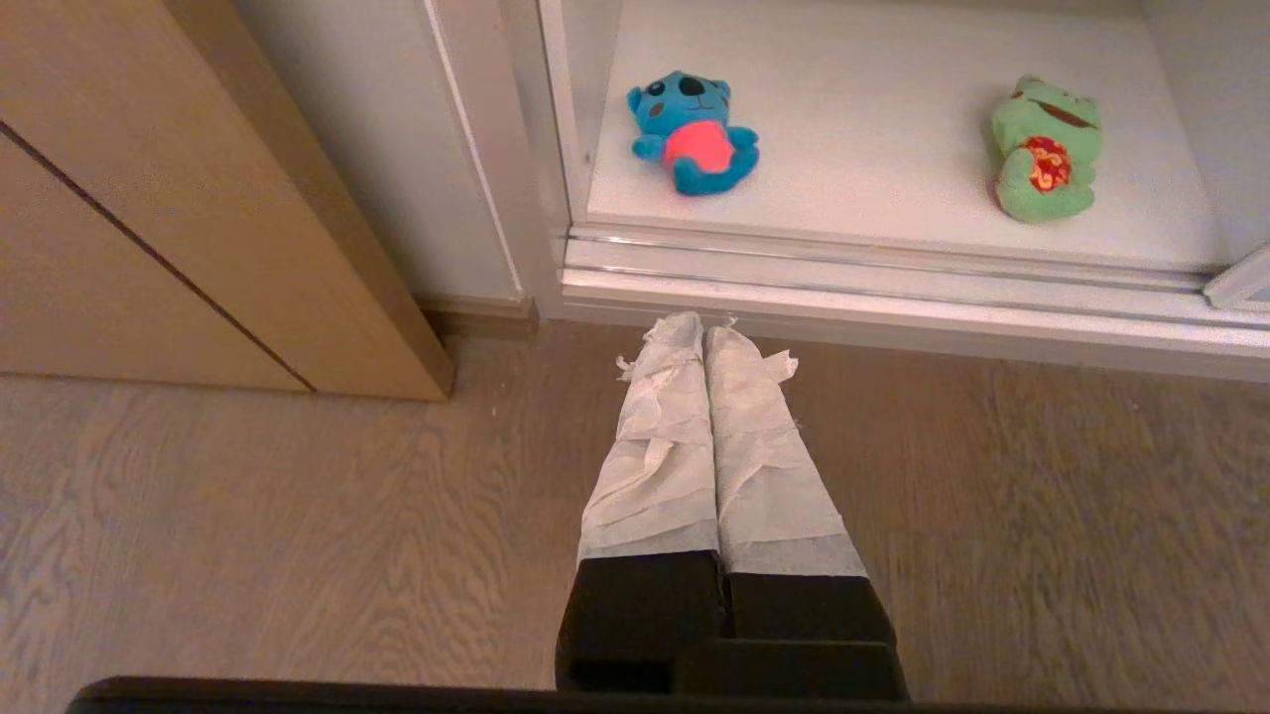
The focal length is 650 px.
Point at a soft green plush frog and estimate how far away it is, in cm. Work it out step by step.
Location: (1047, 122)
Edge pixels: (1044, 81), (1052, 219)
Apparent size = sqrt((1052 - 1044)**2 + (219 - 81)**2) = 138 px
True size ~ 17.3 cm
Depth = focal length * true size / apparent size = 650 * 17.3 / 138 = 81.5 cm
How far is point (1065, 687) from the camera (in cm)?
65.2
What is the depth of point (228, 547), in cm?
71.1
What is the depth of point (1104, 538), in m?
0.71
